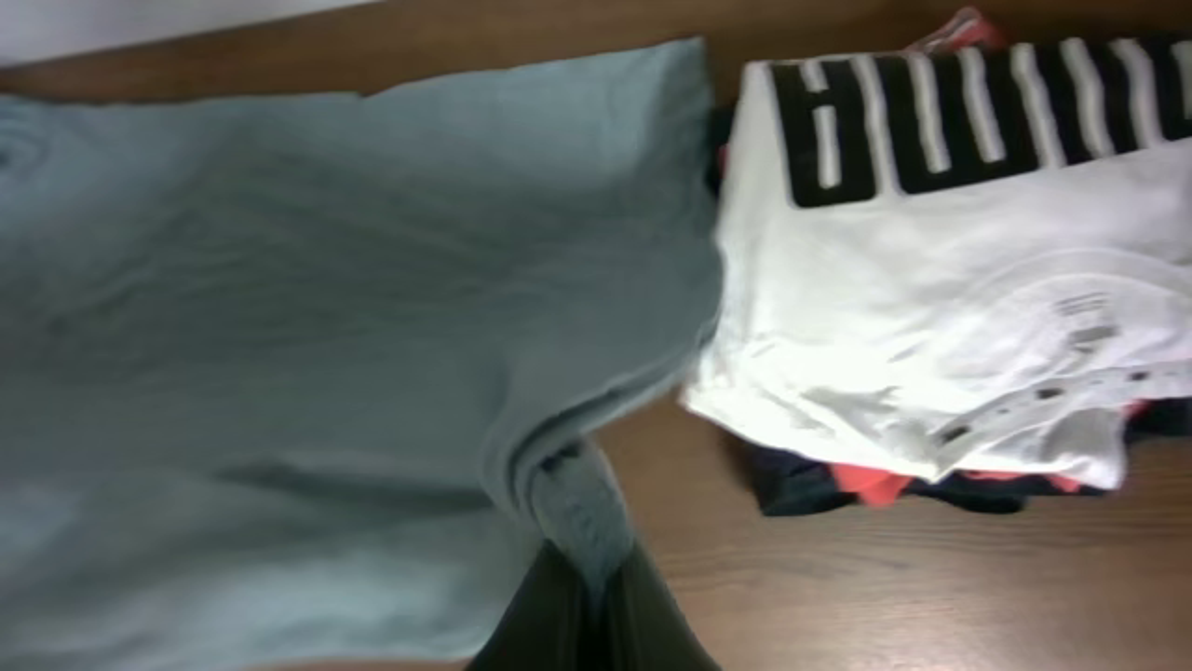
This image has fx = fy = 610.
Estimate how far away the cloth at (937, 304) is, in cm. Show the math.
Real span ≈ 23.1 cm
Edge pixels: (937, 56), (937, 479)
Span in pixels = 479 - 56 = 423 px
Depth = focal length · real span / span in pixels = 610 · 23.1 / 423 = 33.3 cm
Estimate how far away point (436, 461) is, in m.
0.368
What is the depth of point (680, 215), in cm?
36.8
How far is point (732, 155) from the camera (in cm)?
32.6
